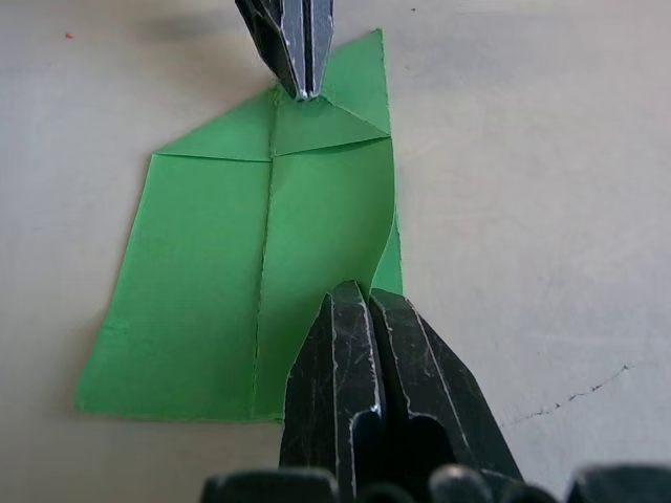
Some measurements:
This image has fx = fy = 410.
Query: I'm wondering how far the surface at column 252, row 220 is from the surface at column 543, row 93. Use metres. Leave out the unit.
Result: 0.111
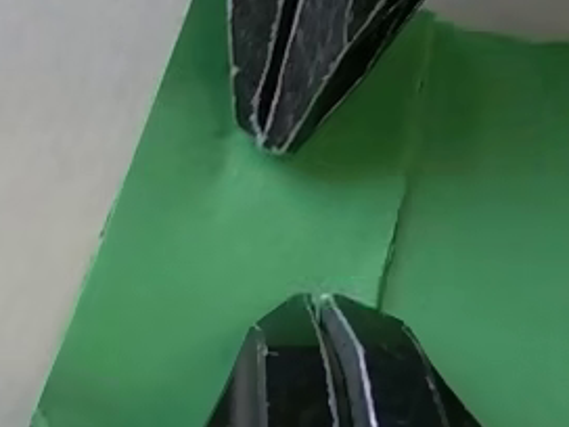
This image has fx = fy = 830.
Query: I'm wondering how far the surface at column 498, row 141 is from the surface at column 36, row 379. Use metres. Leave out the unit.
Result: 0.071
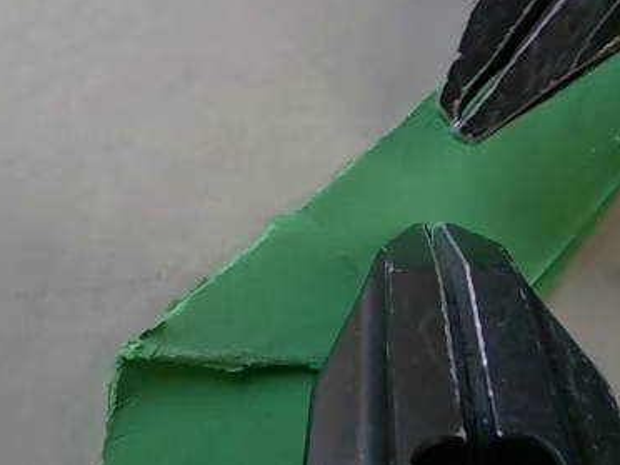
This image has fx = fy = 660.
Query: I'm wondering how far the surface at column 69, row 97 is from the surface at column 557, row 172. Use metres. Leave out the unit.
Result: 0.082
